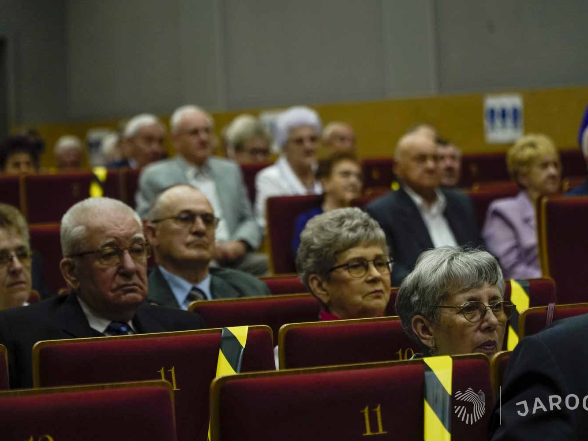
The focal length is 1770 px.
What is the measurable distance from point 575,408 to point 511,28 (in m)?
11.2

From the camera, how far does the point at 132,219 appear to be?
5327mm

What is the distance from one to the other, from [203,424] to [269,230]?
4.38 meters

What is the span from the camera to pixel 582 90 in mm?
13565

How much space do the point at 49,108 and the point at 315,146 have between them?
27.2 ft

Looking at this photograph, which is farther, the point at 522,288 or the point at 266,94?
the point at 266,94

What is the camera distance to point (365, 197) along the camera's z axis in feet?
27.6

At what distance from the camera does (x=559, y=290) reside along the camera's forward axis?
696 cm

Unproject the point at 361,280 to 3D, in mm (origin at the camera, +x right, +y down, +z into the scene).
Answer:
(200, 179, 5275)

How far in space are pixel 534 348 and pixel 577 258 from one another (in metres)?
3.98

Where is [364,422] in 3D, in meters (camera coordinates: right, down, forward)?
(0.13, 0.38, 3.34)

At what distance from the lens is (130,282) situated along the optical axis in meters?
5.12

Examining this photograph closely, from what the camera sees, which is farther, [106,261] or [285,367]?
[106,261]

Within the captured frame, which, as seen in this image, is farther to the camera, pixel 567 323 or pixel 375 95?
pixel 375 95

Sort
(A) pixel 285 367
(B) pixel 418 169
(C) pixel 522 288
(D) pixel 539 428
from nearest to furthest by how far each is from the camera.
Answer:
(D) pixel 539 428, (A) pixel 285 367, (C) pixel 522 288, (B) pixel 418 169

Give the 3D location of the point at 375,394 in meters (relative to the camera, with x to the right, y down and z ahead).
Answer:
(0.15, 0.33, 3.34)

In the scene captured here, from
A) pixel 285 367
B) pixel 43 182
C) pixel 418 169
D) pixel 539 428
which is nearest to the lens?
pixel 539 428

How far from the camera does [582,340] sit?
3.16 metres

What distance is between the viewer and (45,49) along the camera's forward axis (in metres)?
17.9

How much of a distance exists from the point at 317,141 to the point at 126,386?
722 cm

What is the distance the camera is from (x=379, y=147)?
15.1 m

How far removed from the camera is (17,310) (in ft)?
15.8

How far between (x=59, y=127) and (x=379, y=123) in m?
4.38
